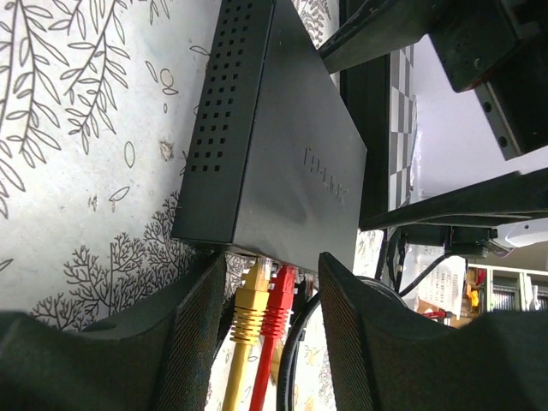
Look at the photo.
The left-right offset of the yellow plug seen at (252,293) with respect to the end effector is 0.7 centimetres to the left.
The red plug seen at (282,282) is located 2.5 centimetres from the end effector's fingertips.
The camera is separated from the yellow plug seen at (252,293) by 15.0 centimetres.
